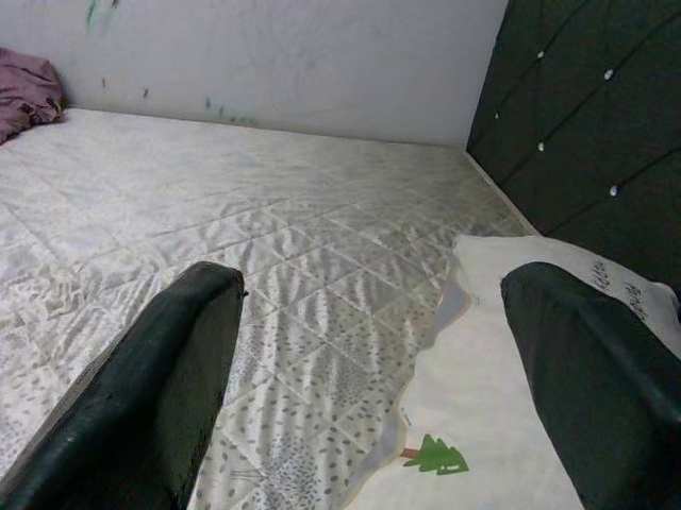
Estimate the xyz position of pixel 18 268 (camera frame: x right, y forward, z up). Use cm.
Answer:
(-49.3, 65.6, -2.4)

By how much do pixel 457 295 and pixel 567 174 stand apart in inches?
20.21

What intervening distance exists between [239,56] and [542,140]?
838mm

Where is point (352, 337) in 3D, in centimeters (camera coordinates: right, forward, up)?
(1.7, 62.5, -12.3)

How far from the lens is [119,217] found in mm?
805

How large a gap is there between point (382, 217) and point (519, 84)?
1.727ft

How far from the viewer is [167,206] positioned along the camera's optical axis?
33.66 inches

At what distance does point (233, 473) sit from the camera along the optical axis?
1.438 ft

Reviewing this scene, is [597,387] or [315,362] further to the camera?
[315,362]

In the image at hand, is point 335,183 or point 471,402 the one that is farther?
point 335,183

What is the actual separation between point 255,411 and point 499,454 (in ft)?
0.91

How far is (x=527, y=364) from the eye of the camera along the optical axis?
96mm

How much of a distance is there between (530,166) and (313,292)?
0.65 metres

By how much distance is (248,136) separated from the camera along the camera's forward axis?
1226mm

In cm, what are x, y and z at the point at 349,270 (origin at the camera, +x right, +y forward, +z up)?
(1.5, 76.0, -3.2)

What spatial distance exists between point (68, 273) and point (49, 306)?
0.07 meters

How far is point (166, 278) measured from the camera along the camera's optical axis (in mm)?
676

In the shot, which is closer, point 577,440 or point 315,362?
point 577,440

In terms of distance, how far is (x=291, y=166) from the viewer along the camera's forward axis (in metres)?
1.10

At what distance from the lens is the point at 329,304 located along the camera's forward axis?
2.223 feet

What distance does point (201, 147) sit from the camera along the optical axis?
112.7cm

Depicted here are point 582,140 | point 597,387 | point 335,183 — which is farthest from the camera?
point 335,183

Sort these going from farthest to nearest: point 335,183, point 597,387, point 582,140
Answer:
point 335,183
point 582,140
point 597,387
